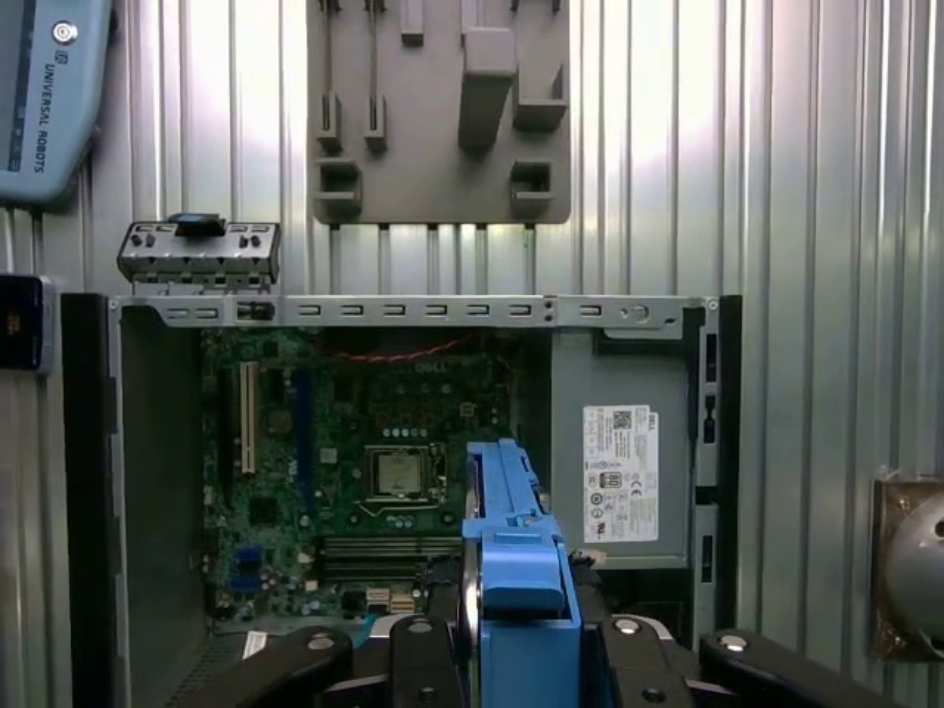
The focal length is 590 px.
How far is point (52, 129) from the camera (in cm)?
42.6
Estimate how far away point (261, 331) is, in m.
0.46
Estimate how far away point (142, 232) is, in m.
0.35
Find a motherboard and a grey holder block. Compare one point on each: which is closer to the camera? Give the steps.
Motherboard: at (335, 472), depth ≈ 46.0 cm
Grey holder block: at (490, 67), depth ≈ 33.0 cm
Comparison: 33.0 < 46.0
Answer: grey holder block
